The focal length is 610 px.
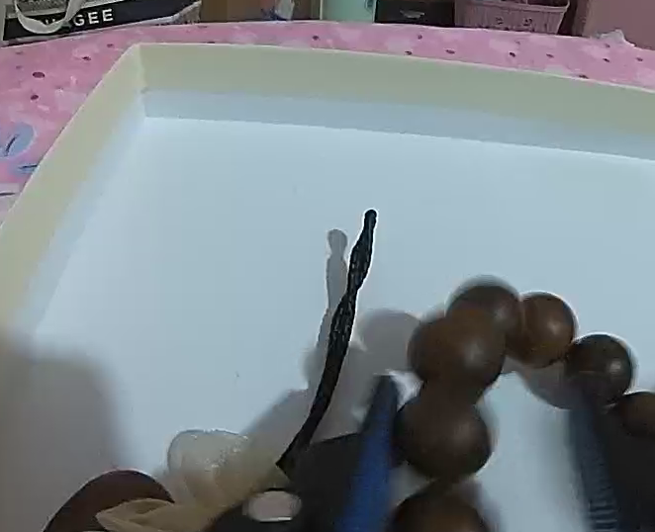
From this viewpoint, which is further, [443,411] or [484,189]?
[484,189]

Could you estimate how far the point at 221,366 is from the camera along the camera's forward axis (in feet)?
0.523

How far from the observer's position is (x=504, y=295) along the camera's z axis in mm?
145

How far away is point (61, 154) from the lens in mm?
175

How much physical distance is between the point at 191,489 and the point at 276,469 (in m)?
0.019

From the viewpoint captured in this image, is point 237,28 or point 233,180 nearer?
point 233,180

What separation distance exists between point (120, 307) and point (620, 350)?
13.8 cm

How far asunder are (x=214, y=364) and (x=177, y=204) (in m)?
0.066

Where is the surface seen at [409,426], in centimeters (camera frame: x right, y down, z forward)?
(1.6, 3.3, 12.2)

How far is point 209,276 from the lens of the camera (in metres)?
0.181

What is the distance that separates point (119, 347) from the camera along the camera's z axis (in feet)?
0.534

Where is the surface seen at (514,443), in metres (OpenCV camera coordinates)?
(0.045, 0.044, 0.142)

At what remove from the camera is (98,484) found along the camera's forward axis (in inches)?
5.04

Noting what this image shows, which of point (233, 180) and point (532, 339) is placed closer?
point (532, 339)

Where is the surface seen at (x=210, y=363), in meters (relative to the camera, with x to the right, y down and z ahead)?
(-0.032, 0.025, 0.160)

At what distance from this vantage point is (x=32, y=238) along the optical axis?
0.160 metres

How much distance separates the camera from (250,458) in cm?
12.6

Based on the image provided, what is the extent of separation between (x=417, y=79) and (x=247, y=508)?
175 mm

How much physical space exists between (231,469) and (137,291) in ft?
0.240

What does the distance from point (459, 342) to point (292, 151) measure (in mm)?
116

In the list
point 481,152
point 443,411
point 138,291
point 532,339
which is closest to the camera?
point 443,411

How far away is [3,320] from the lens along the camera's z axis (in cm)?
14.4

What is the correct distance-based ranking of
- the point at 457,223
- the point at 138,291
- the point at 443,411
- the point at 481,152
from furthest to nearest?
the point at 481,152 > the point at 457,223 > the point at 138,291 > the point at 443,411
